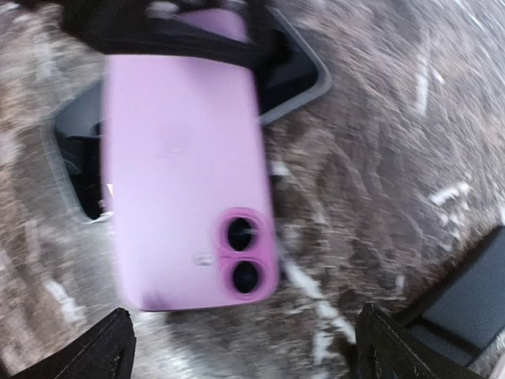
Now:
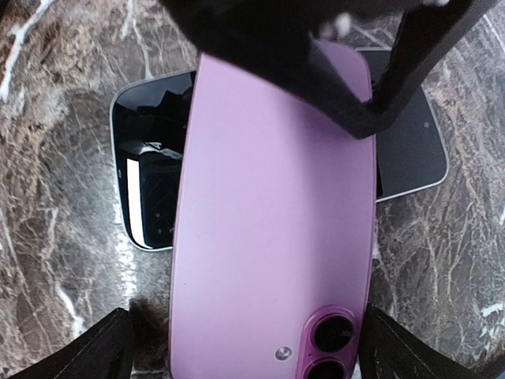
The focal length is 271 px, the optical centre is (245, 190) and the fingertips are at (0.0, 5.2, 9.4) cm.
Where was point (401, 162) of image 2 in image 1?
[279, 85]
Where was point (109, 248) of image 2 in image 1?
[76, 232]
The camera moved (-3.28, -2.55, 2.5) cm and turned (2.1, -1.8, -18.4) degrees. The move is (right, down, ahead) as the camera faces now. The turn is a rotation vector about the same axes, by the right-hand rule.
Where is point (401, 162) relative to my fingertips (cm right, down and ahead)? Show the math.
Match in image 1: (279, 85)
Lens distortion: too large to triangulate
Depth ≈ 10.2 cm
Right of the camera ≈ 6.7 cm
Down from the camera ≈ -1.2 cm
Offset = (right, down, depth) - fingertips = (6.7, -1.2, 10.2) - (0.0, 5.2, 9.4) = (6.7, -6.4, 0.8) cm
Between the fingers? no
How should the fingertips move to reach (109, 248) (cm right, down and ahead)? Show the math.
Match in image 1: (76, 232)
Lens distortion: too large to triangulate
Depth ≈ 10.1 cm
Right of the camera ≈ -5.6 cm
Down from the camera ≈ 2.4 cm
Offset = (right, down, depth) - fingertips = (-5.6, 2.4, 10.1) - (0.0, 5.2, 9.4) = (-5.6, -2.8, 0.7) cm
Between the fingers? no
